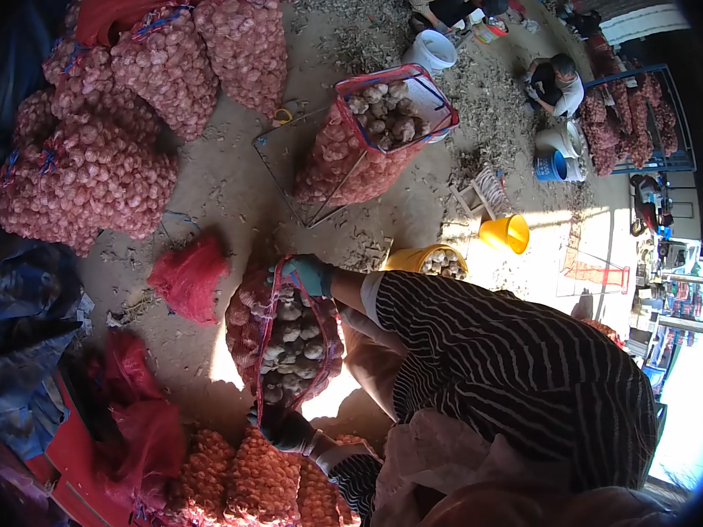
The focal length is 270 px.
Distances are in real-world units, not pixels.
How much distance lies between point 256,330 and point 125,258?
35.43 inches

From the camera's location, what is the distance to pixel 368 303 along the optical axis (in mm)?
456

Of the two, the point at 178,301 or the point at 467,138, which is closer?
the point at 178,301

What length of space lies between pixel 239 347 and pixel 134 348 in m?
0.814

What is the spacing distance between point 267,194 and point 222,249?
1.004 ft

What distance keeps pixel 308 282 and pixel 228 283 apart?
0.693 metres

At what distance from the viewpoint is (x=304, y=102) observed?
3.623ft

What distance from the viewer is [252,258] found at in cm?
106.0

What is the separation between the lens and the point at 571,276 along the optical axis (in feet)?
6.647

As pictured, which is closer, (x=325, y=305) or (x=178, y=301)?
(x=325, y=305)

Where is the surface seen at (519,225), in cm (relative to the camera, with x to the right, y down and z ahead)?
(96.4, -21.3, 132.5)

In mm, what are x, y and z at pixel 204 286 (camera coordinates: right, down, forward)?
(-556, 88, 910)

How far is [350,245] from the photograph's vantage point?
1.270 meters

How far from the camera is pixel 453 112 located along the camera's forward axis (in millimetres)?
626

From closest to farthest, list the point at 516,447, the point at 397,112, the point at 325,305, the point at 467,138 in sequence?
the point at 516,447
the point at 325,305
the point at 397,112
the point at 467,138

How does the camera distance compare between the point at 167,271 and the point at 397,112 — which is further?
the point at 167,271

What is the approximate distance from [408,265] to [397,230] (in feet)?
0.984

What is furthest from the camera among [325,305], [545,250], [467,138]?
[545,250]

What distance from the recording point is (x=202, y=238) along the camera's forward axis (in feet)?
3.174

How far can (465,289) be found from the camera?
1.090 ft

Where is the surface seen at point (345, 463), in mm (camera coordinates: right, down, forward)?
(-11, 384, 414)

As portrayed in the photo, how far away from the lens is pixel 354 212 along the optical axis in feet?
4.121

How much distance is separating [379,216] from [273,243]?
0.523 m
